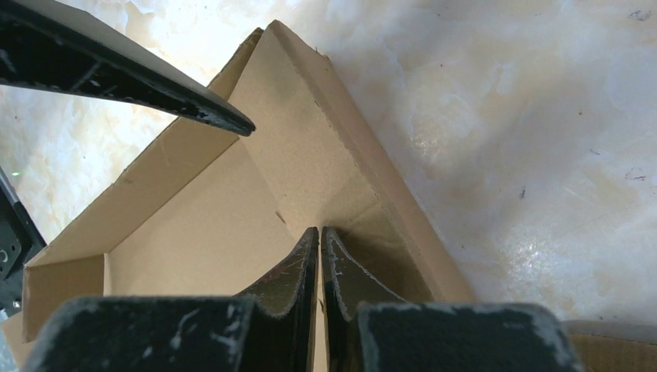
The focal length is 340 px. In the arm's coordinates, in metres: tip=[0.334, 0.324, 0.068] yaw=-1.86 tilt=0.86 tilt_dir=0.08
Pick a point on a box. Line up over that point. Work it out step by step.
Box: at (206, 211)
Where the gripper would land: (355, 215)
Gap right in the image ≈ -0.111 m
Gap up in the image ≈ -0.004 m
Image right, in the arm's axes = (cos(yaw), sin(yaw)) = (cos(-1.86), sin(-1.86)) = (-0.285, -0.958)
Image up, in the arm's axes = (-sin(yaw), cos(yaw)) = (0.958, -0.285)
Move = gap right * image right + gap up * image up = -0.111 * (-0.285, -0.958) + (-0.004) * (0.958, -0.285) = (0.028, 0.107) m
New position = tip + move = (0.334, 0.324) + (0.028, 0.107) = (0.362, 0.431) m
Length of the move = sqrt(0.028^2 + 0.107^2) = 0.111 m
Lined up already (within 0.02 m)? 0.111 >= 0.02, so no
